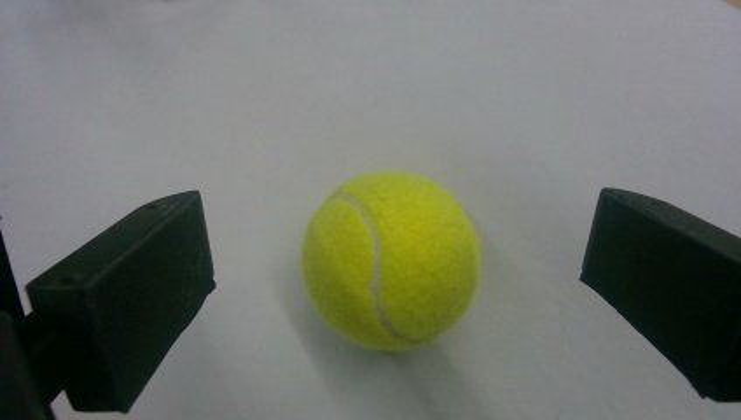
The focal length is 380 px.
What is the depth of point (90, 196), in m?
0.196
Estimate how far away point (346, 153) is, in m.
0.214
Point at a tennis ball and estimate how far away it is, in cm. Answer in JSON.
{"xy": [392, 259], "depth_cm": 11.5}
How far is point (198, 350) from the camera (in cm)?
15.9
